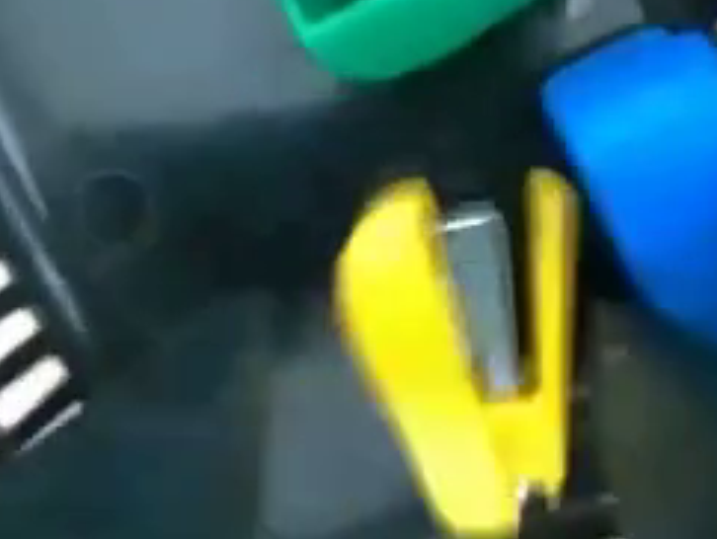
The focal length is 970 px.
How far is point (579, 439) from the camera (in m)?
0.120
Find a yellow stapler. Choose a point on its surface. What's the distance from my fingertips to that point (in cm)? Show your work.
Where the fingertips would meet: at (442, 338), depth ~ 10.9 cm
Yellow stapler: at (466, 386), depth ~ 10.9 cm
Forward = object depth - fingertip depth = 10.9 - 10.9 = 0.0 cm
Right of the fingertips ~ 0.3 cm
Down from the fingertips ~ 0.6 cm
Distance = sqrt(forward**2 + right**2 + down**2) = sqrt(0.0**2 + 0.3**2 + 0.6**2) = 0.7 cm
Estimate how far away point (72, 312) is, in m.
0.128
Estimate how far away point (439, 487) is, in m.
0.115
